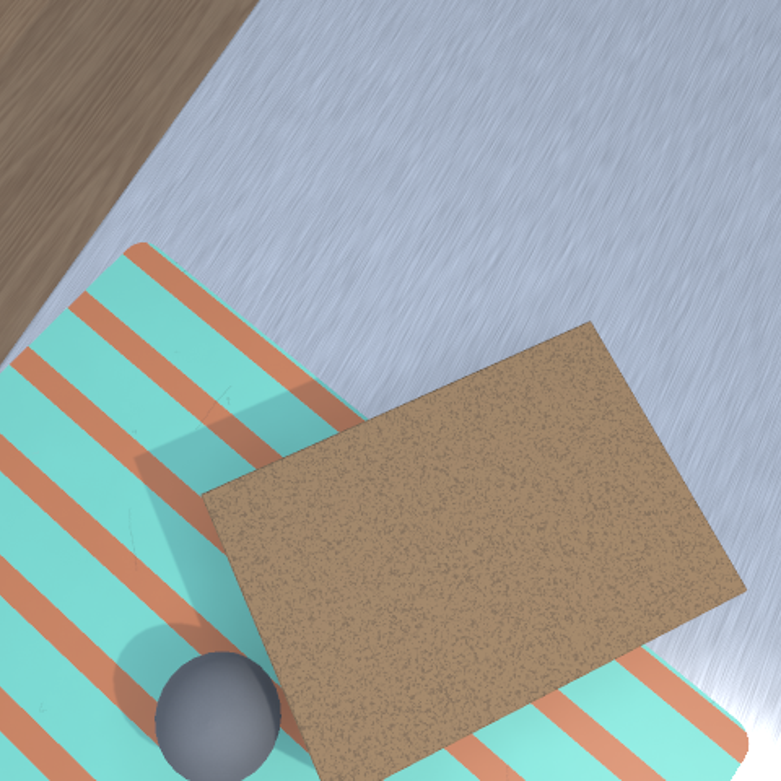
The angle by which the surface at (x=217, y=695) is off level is 24°.
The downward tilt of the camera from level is 73°.
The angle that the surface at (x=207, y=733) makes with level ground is 7°.
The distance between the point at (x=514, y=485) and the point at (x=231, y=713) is 0.158 m.
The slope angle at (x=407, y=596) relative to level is 0°.
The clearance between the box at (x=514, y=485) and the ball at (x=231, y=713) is 0.005 m.
